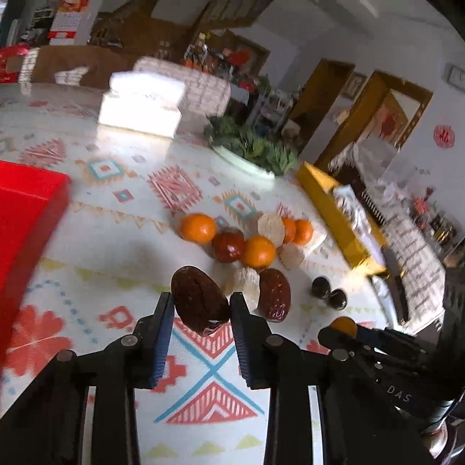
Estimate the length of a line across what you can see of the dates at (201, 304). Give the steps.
Real span ≈ 4.1 cm
Edge pixels: (175, 271), (219, 328)
Span in the image = √((219 - 175)² + (328 - 271)²) = 72 px
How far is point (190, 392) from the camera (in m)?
0.119
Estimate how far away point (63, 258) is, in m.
0.145
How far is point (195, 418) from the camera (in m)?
0.107
